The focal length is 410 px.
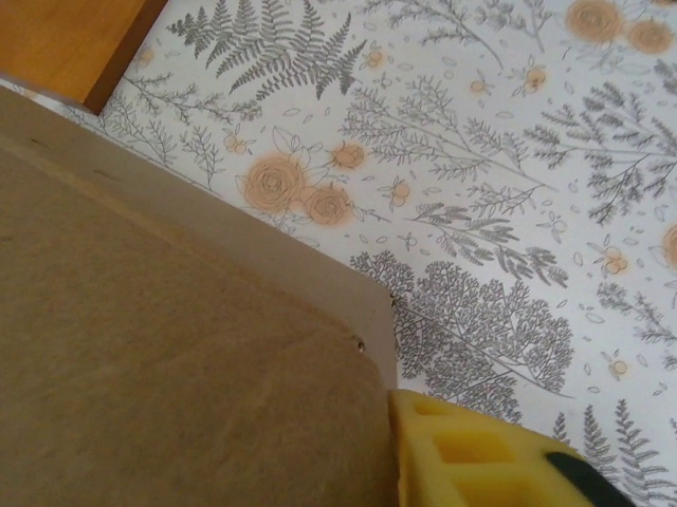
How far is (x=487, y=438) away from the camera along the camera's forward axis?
70 millimetres

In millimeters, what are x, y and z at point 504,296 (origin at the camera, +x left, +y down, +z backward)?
(-105, 28, -266)

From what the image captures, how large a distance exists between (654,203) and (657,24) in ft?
0.46

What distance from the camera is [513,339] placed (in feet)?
0.85

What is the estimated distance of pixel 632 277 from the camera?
26.3 centimetres

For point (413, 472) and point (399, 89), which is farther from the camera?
point (399, 89)

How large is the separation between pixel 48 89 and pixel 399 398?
35.0cm

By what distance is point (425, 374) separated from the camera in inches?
10.18

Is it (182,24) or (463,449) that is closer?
(463,449)

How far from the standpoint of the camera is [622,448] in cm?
24.2

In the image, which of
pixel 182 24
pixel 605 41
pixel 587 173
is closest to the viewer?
pixel 587 173

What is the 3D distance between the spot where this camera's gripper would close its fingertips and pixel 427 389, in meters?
0.18

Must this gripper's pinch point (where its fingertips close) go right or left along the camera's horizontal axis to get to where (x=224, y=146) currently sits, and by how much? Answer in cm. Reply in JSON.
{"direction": "left", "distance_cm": 8.7}

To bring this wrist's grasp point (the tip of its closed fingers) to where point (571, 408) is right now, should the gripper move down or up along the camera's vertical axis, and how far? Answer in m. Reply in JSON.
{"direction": "down", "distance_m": 0.059}

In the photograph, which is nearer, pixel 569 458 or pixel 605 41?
pixel 569 458

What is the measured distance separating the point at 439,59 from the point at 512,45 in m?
0.06

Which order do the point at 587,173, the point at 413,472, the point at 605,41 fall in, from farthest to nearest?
the point at 605,41
the point at 587,173
the point at 413,472

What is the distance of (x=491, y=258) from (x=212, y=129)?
0.719ft

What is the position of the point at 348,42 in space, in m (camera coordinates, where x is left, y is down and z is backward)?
(-0.005, -0.161, -0.314)

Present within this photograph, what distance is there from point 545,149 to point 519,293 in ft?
0.34

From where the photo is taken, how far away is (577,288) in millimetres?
264

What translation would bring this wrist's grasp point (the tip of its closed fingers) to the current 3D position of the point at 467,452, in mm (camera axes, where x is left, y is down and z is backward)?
(-21, 0, 21)

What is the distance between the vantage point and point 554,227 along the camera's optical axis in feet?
0.90

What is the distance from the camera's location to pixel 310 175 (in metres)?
0.29

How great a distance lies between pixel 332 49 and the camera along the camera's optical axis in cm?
31.3

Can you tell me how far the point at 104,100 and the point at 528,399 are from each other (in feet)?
1.20

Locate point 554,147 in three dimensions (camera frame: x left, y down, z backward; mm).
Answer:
(-148, -74, -285)
